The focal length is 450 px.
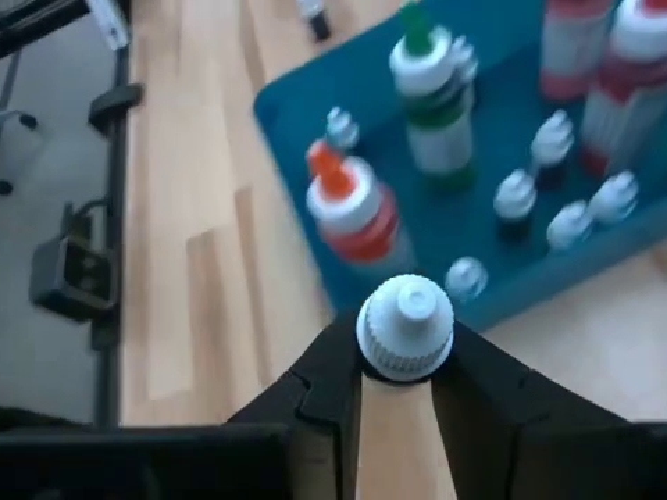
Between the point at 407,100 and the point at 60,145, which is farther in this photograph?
the point at 60,145

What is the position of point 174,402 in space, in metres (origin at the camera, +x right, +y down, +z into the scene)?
(-0.097, 0.093, 0.278)

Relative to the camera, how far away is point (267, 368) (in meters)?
0.269

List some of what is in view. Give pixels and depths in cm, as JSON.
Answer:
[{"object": "ribbed white cap", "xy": [374, 346], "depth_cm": 8.2}]

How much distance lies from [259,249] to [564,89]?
0.720ft

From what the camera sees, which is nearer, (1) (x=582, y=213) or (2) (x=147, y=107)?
(1) (x=582, y=213)

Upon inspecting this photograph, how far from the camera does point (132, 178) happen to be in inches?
15.31

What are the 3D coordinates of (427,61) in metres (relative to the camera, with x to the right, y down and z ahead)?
(0.042, -0.084, 0.201)

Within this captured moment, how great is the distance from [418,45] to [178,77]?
0.311 meters

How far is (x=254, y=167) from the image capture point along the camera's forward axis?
344 millimetres

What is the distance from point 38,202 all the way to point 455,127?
204.8cm

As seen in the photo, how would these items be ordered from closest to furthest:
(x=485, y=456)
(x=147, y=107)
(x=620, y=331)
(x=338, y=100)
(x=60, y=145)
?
1. (x=485, y=456)
2. (x=620, y=331)
3. (x=338, y=100)
4. (x=147, y=107)
5. (x=60, y=145)

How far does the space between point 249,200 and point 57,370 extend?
1396 mm

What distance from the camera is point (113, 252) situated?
35.0 centimetres

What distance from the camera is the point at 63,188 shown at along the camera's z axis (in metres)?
1.838

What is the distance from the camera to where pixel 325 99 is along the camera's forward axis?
29.8 centimetres

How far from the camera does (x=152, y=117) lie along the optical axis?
16.56 inches

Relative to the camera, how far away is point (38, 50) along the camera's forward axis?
2.493 m
